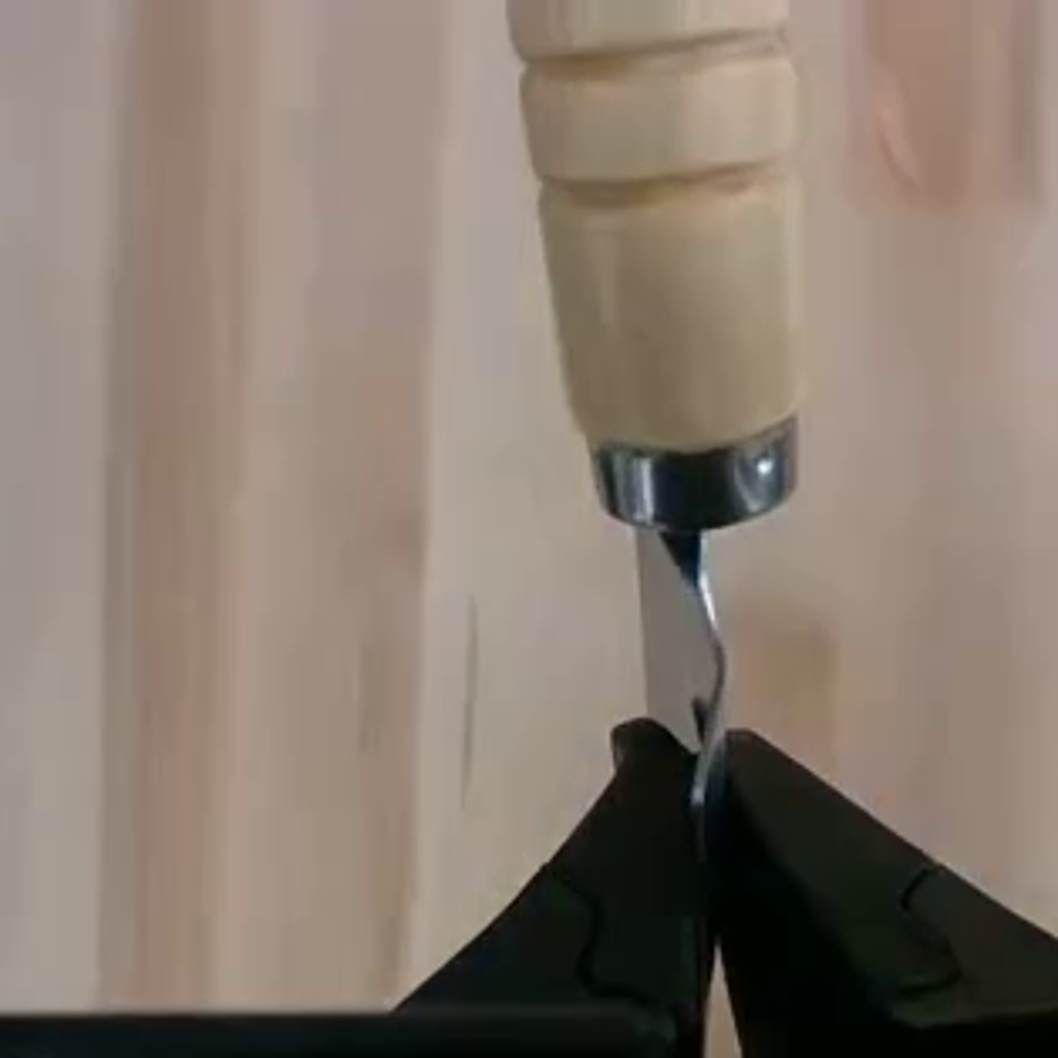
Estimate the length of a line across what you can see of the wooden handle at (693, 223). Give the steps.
True span ≈ 1.9 cm
Opposite edges: (543, 226), (796, 222)
Span in pixels = √((796 - 543)² + (226 - 222)²) = 253 px
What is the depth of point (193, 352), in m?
0.248
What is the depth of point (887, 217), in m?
0.236
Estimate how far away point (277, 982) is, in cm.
23.6
